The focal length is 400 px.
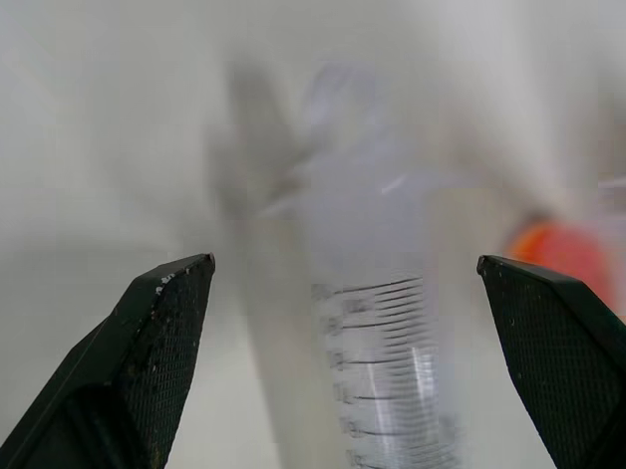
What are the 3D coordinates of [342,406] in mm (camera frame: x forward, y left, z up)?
(136, -10, -61)

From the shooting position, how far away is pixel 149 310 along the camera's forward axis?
66mm

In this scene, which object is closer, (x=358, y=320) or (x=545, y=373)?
(x=545, y=373)

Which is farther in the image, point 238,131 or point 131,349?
point 238,131

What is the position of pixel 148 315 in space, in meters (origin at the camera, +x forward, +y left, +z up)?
(0.065, 0.028, -0.014)

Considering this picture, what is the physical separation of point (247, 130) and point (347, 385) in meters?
0.096

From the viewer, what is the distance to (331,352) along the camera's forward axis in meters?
0.137

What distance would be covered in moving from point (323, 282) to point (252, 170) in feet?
0.150

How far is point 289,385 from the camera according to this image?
5.16 inches

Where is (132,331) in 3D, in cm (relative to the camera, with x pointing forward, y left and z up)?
(6.2, 2.9, -1.5)

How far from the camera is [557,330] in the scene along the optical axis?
0.071 m

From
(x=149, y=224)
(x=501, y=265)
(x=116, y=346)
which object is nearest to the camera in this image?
(x=116, y=346)

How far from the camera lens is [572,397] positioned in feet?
0.217

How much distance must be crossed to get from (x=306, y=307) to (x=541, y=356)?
2.98 inches

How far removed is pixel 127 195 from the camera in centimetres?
11.7

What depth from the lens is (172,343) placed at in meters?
0.073

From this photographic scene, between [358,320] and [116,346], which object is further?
[358,320]

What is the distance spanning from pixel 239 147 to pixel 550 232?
0.505 feet

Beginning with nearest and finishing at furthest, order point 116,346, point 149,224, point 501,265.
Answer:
point 116,346 → point 501,265 → point 149,224

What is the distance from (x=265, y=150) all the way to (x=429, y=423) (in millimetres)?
116

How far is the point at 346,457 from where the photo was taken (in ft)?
0.444

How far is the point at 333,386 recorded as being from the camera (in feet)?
0.446

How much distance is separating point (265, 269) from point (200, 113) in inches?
2.24
